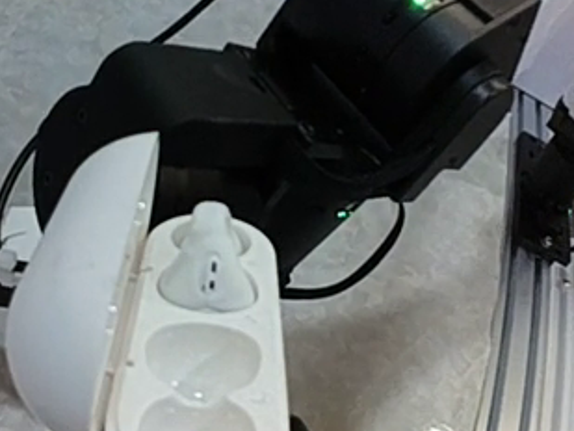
> Compute the depth of the spot at pixel (307, 106) in camera coordinates. I need it in centimetres.
21.3 centimetres
> the depth at the spot at pixel (547, 116)? I need it in centimetres.
81.5 centimetres
> Would you say the spot at pixel (281, 197) lies more than 28 centimetres from where the camera is? Answer yes or no.
No
> Calculate the distance from the spot at pixel (194, 28) to the spot at pixel (132, 210). I need it in centimetres.
59.4 centimetres
> please estimate depth for the spot at pixel (175, 430)
I need it in centimetres.
7.7 centimetres
> Estimate the camera's range to the spot at pixel (132, 210). I need it in centimetres.
8.8 centimetres
